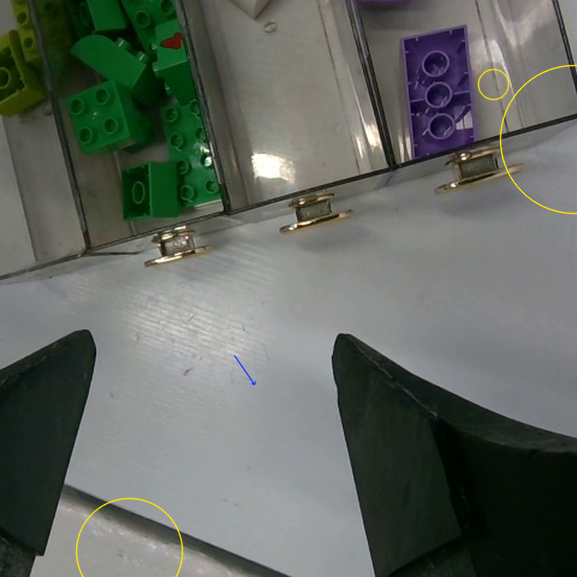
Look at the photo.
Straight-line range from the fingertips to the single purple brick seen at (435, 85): 7.5 inches.
